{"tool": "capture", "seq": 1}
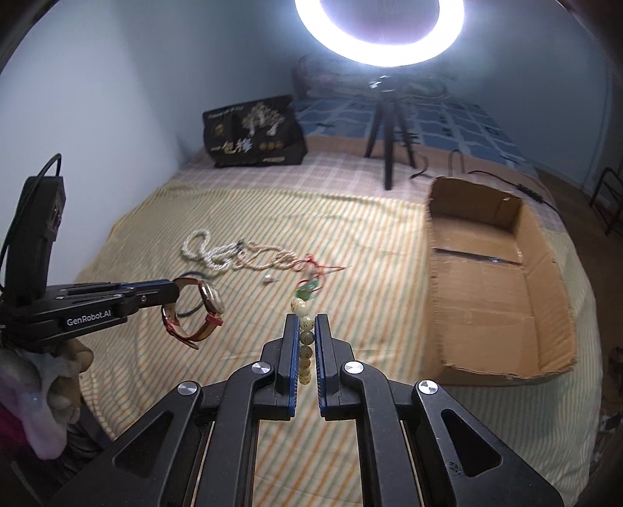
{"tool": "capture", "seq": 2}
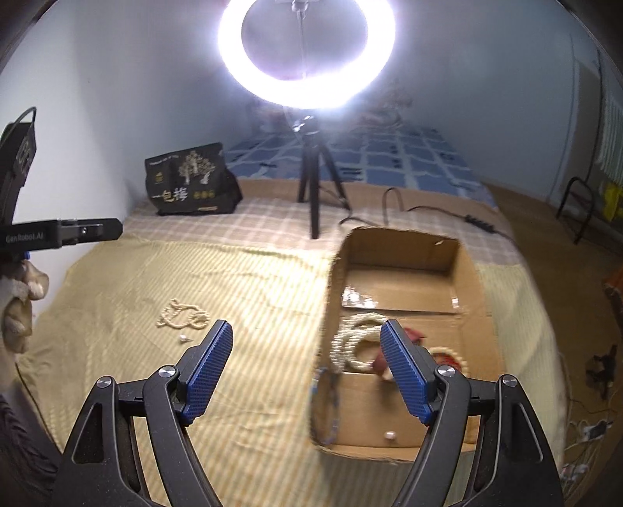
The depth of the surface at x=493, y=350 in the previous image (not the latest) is 0.180 metres.
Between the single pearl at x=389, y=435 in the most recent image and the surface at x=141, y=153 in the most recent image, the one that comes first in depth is the single pearl at x=389, y=435 in the most recent image.
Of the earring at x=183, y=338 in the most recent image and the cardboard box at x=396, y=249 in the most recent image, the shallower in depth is the earring.
